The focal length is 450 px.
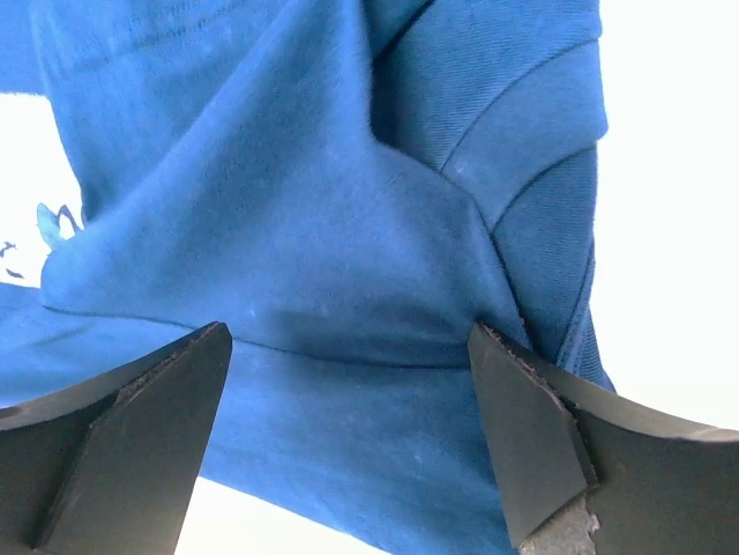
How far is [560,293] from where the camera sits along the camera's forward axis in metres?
0.126

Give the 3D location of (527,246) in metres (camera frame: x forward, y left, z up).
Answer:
(0.125, -0.044, 0.010)

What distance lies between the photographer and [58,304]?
212 millimetres

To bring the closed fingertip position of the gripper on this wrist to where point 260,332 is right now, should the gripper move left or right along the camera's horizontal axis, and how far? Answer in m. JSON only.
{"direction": "left", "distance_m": 0.035}

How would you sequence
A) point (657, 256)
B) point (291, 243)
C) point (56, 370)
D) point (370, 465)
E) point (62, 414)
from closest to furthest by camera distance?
point (62, 414) < point (657, 256) < point (291, 243) < point (370, 465) < point (56, 370)

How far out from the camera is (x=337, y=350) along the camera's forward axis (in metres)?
0.162

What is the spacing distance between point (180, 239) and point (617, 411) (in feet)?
0.473

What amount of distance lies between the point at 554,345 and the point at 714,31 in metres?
0.084

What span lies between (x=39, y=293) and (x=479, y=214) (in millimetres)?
221

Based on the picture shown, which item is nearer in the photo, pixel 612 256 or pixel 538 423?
pixel 538 423

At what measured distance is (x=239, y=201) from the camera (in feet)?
0.489

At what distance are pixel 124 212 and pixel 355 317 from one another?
0.098 m

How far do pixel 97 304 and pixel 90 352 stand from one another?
3.5 cm

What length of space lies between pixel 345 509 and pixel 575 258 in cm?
13.2

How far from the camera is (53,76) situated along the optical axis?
0.546 feet

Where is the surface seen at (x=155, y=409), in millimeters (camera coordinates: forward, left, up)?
(98, 47, -27)

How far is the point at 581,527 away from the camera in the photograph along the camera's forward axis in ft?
0.248

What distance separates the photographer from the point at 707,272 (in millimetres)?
116

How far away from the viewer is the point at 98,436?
0.078 m

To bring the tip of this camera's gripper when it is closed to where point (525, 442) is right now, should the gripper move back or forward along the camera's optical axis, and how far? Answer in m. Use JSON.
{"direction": "back", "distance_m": 0.048}

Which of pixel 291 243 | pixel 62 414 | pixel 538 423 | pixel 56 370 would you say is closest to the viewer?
pixel 62 414

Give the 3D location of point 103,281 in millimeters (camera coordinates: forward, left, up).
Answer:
(187, 111, 1)

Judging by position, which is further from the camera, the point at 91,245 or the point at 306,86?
the point at 91,245

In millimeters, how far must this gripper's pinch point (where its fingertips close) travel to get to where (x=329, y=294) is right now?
15

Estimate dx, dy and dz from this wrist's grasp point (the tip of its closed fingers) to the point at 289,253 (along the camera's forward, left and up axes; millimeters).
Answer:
(1, 20, 27)

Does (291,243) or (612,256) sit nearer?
(612,256)

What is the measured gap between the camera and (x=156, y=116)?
15.9cm
